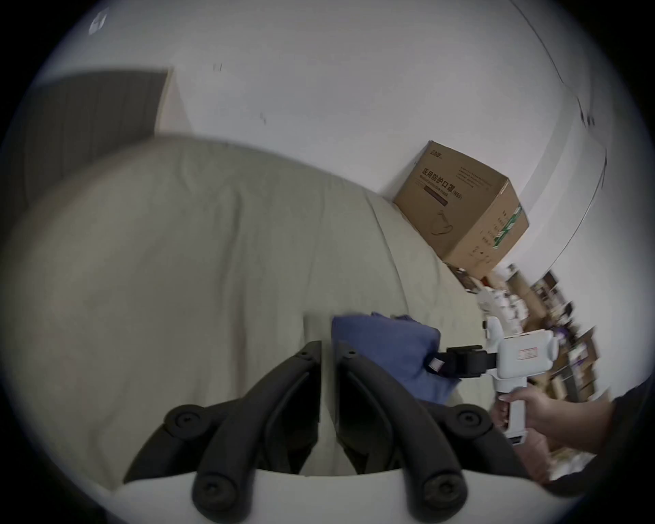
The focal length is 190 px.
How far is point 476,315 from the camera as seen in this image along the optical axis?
0.568m

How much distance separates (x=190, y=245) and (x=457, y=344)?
0.594 metres

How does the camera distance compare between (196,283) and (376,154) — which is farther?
(376,154)

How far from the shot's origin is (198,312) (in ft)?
0.623

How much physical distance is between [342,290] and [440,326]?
0.897 ft

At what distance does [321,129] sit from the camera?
2.811ft

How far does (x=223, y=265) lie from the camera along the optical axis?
0.256 metres

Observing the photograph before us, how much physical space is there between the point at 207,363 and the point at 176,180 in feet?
1.429

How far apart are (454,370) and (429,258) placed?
55.3 centimetres

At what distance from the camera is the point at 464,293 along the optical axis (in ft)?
2.129

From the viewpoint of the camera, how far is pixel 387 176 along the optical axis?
1099 mm

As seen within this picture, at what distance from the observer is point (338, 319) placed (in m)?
0.270

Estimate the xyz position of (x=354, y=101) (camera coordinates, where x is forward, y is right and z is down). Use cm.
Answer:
(77.1, 13.9, -83.1)

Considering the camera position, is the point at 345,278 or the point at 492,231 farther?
the point at 492,231

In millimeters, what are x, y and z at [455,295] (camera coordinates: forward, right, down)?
(579, 445, 115)

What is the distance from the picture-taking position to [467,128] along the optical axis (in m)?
0.877

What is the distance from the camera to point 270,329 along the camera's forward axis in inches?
8.76

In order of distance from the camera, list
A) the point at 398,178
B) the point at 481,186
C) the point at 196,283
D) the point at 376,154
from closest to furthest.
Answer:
1. the point at 196,283
2. the point at 481,186
3. the point at 376,154
4. the point at 398,178

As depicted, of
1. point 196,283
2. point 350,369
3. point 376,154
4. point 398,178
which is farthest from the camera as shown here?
point 398,178

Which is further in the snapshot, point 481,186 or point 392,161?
point 392,161

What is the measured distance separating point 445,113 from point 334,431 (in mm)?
1478

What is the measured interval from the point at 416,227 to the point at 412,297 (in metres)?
0.690

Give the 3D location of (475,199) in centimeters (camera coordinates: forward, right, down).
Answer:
(67.6, 65.9, -28.4)
